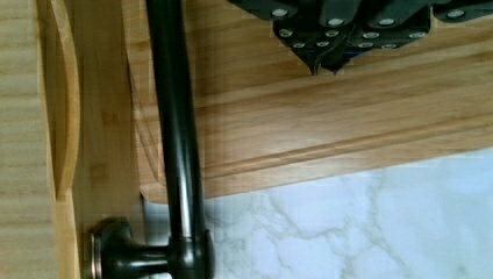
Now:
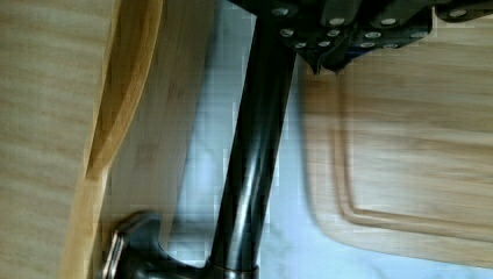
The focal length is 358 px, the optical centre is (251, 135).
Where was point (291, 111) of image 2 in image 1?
hidden
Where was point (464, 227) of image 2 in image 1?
[249, 161]
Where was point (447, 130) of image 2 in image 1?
[216, 95]
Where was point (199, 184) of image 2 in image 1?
hidden
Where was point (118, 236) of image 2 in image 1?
moved
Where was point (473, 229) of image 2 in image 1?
[256, 161]
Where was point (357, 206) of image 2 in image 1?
hidden
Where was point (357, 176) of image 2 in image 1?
hidden
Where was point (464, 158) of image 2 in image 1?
[234, 112]
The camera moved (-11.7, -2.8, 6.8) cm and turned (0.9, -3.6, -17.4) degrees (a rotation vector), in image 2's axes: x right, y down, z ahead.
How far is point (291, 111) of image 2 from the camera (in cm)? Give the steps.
Match in image 1: hidden, so can't triangulate
Estimated depth: about 23.2 cm
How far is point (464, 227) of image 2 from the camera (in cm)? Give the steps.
Match in image 1: (249, 161)
Lens distortion: small
Without the rotation = (249, 161) rotated by (-0.9, 3.6, 17.4) degrees = (263, 168)
Parallax in x = 263 - 464 = -201 px
Pixels from centre = 263 - 251 = 12 px
Depth = (focal length * move right - pixels from centre * move ahead) / parallax = (358 * (-11.7) - 12 * 6.8) / (-201) = (-4188.6 - 81.6) / (-201) = -4270.2 / (-201) = 21.2 cm
